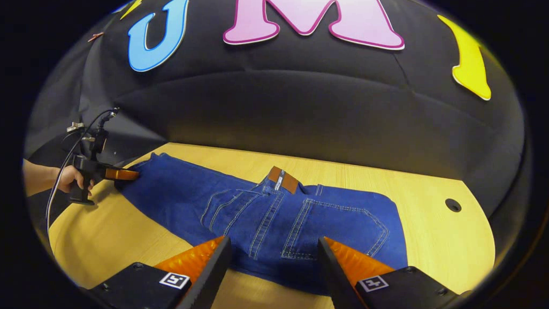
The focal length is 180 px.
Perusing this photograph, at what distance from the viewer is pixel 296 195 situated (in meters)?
0.284

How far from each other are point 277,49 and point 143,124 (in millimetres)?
640

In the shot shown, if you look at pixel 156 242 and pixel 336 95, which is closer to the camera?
pixel 156 242

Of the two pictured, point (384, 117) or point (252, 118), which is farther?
point (252, 118)

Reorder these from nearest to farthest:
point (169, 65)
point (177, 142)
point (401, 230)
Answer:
point (401, 230) → point (169, 65) → point (177, 142)

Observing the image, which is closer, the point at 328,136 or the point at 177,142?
the point at 328,136

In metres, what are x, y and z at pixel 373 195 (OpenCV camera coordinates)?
(0.183, 0.082, 0.271)

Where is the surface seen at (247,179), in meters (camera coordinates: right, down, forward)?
(-0.062, 0.064, 0.386)

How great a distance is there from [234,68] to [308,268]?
16.84 inches

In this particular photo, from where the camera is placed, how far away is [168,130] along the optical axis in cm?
55.8

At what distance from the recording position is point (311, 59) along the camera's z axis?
11.06 inches

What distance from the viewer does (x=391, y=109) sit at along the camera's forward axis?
11.16 inches

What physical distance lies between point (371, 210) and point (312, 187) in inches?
4.99

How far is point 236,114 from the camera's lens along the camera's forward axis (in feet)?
1.393

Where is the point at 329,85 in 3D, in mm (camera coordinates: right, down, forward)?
(108, -157, 304)

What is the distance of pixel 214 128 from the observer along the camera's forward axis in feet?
1.594

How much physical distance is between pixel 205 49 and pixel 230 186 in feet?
1.219

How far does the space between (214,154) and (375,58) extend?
0.510 m

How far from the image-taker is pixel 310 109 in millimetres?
354

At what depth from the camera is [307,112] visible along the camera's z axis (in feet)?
1.181

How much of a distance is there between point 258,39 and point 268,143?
0.297 m

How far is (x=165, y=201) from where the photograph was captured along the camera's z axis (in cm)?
31.0

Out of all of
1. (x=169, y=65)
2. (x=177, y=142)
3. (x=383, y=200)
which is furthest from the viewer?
(x=177, y=142)
